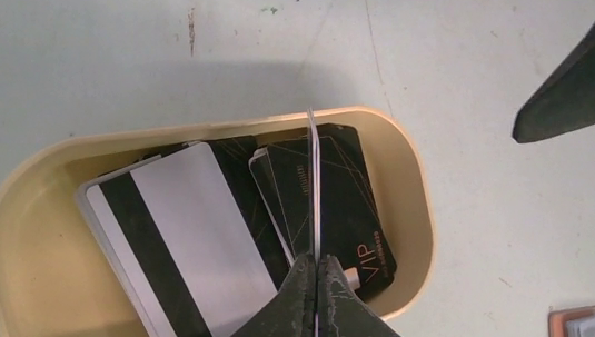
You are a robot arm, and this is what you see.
Question: Estimate depth: the surface at (175, 28).
Answer: Roughly 23.6 centimeters.

Question: Estimate depth: the surface at (69, 187).
Answer: Roughly 19.7 centimeters.

Question: Estimate depth: the surface at (567, 31).
Answer: Roughly 40.8 centimeters.

Question: Estimate depth: the surface at (18, 121).
Answer: Roughly 19.7 centimeters.

Question: Estimate depth: the surface at (475, 257).
Answer: Roughly 31.5 centimeters.

Question: Estimate depth: the surface at (38, 93).
Answer: Roughly 20.3 centimeters.

